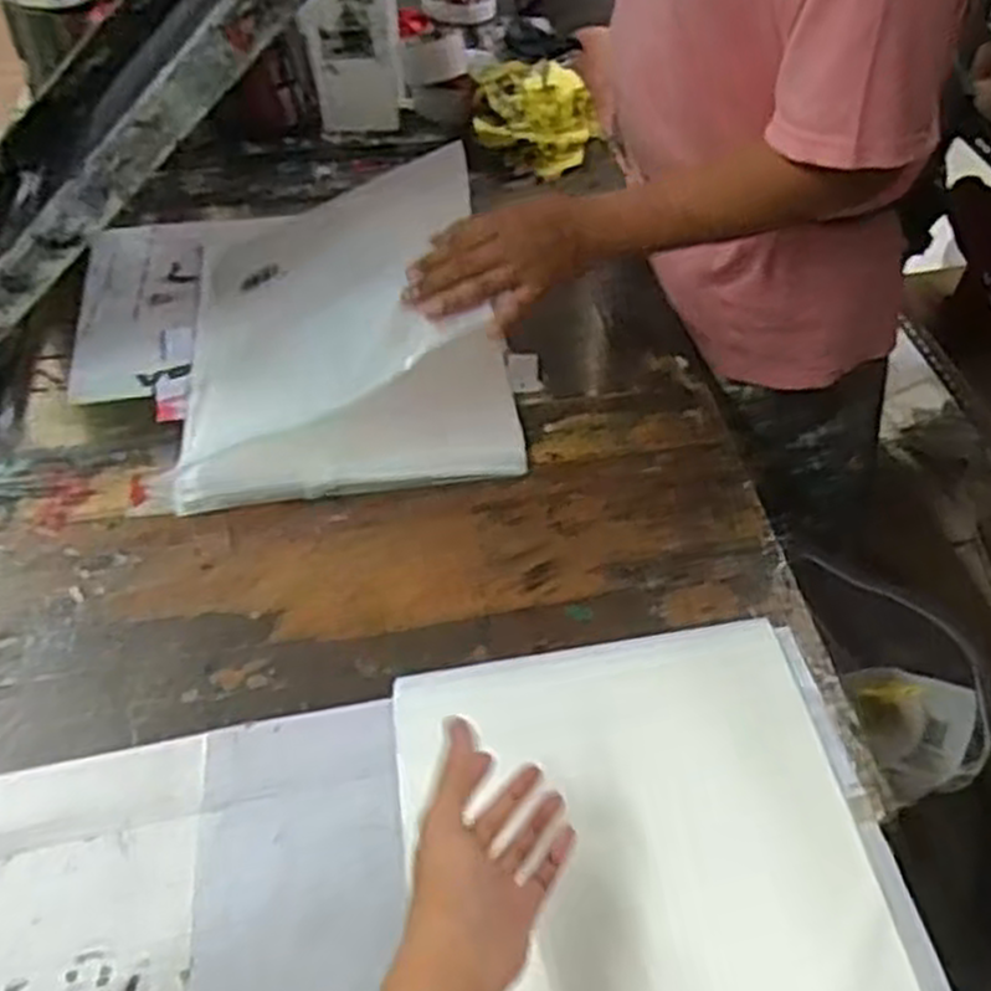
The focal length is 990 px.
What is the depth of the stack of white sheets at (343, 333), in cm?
94.9
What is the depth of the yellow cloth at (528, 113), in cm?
129.7
